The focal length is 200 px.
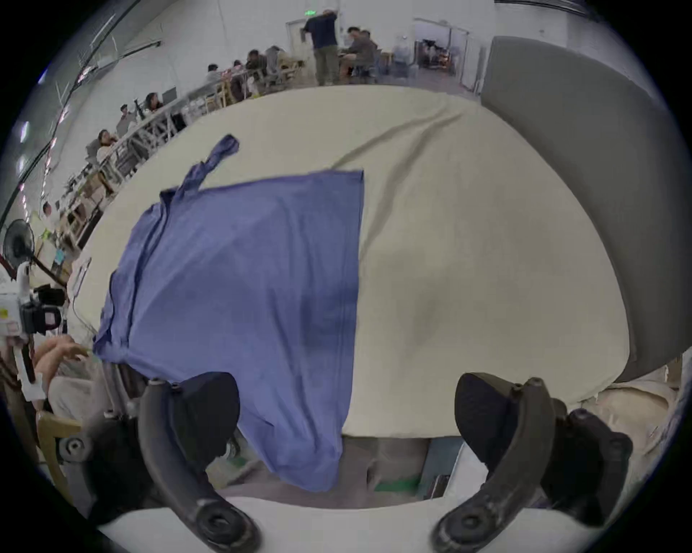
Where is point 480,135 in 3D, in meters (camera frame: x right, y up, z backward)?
(0.442, 0.465, -0.468)

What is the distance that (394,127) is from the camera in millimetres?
459

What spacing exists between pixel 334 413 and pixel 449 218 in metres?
0.313

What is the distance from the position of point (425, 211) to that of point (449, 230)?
48mm

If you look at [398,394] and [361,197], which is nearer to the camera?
[398,394]

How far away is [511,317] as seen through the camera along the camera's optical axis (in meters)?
0.207

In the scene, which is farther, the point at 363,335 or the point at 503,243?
the point at 503,243

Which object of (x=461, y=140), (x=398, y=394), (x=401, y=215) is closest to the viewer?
(x=398, y=394)

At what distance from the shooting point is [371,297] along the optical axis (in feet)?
0.768

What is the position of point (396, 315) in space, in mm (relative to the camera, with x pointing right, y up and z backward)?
(57, -43, -223)

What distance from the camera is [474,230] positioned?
27.5cm

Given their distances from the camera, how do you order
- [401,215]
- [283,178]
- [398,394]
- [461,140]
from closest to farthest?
[398,394] → [401,215] → [283,178] → [461,140]

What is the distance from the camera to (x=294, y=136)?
0.465 meters

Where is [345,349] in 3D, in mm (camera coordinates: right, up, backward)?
(-1, -80, -217)

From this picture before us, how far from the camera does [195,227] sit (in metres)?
0.309

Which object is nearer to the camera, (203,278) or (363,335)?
(363,335)

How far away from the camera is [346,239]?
0.271 meters

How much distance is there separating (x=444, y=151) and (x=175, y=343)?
25.25 inches

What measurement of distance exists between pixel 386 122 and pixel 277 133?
32.6 cm

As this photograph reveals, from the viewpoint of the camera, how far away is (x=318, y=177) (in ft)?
1.116

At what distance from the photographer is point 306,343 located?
0.722 ft

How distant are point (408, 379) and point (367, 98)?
3.276ft

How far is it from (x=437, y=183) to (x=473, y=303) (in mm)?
233
